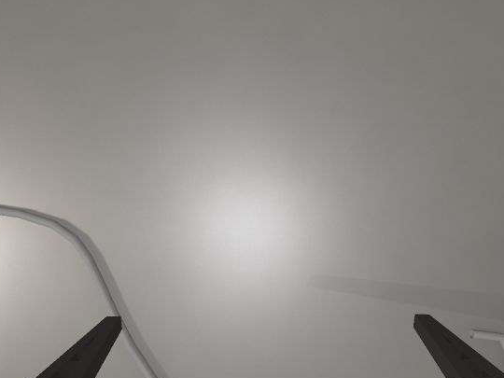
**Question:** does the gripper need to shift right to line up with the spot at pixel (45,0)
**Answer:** no

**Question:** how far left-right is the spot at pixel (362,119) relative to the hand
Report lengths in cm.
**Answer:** right by 3.7

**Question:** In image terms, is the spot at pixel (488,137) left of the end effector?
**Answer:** no

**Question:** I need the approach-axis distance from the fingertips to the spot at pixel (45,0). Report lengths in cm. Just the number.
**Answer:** 7.4

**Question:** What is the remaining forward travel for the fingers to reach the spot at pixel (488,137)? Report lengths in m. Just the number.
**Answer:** 0.054

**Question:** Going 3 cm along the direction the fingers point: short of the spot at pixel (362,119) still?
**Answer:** yes

